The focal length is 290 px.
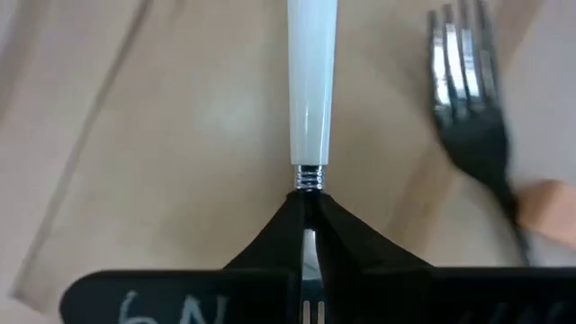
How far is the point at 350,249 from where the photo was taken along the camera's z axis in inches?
2.68

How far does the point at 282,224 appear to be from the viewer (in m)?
0.080

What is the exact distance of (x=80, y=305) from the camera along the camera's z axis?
3.4 cm

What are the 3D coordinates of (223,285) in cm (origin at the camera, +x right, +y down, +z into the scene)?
(-0.7, 1.5, 3.4)

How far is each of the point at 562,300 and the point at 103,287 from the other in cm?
5.6

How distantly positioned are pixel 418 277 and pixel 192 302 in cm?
3.1

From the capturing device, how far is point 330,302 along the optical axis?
0.084m

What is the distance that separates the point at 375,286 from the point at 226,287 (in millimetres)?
33

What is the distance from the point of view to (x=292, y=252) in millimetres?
66

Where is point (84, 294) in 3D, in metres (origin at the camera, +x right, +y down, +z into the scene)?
(-0.024, 0.015, 0.034)

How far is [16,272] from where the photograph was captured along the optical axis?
13.9 cm

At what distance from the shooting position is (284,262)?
0.061m

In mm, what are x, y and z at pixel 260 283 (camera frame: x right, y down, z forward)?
(-3, 15, 35)

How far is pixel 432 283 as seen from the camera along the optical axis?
38mm

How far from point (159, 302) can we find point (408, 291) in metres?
0.035

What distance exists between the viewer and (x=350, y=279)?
0.221ft
